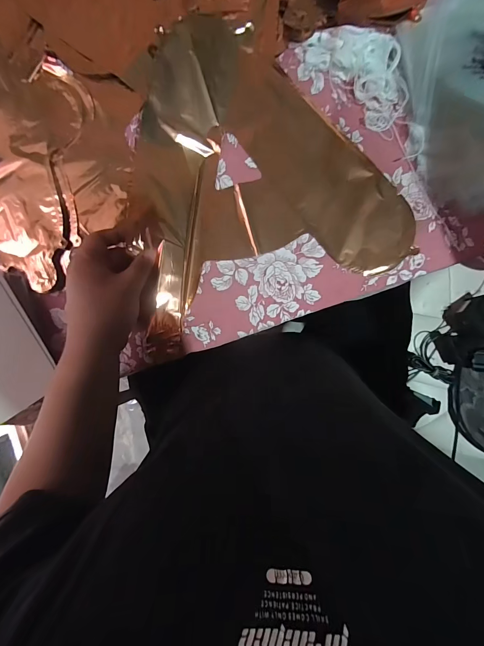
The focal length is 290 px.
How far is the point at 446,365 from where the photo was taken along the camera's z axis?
696 millimetres

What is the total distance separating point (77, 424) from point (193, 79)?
43.4cm

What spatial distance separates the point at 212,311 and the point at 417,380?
602 mm

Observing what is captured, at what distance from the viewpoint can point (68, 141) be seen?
1.317ft

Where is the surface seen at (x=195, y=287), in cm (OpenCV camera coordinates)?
(-6.4, -4.8, 40.0)

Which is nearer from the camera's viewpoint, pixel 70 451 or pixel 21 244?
pixel 70 451

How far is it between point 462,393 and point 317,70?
2.414 feet

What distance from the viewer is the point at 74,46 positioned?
1.298 feet

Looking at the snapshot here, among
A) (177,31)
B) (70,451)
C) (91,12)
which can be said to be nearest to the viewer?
(70,451)

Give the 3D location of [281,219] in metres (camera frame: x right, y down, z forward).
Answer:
(0.053, -0.137, 0.389)

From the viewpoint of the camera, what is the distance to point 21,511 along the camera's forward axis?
289 millimetres

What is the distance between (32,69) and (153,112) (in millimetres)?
203

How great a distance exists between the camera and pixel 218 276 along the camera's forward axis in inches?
15.67

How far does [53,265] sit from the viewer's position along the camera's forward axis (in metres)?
0.402

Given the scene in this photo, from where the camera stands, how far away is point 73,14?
1.308 feet

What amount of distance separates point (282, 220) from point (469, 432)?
26.12 inches

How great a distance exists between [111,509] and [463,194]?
51.0 centimetres

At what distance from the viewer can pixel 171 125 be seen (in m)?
0.370

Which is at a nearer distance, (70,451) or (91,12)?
(70,451)

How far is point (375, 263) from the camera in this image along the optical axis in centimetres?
38.1

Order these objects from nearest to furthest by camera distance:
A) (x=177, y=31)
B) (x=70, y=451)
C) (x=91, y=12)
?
(x=70, y=451) → (x=177, y=31) → (x=91, y=12)

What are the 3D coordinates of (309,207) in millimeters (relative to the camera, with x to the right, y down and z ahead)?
(90, -152, 388)
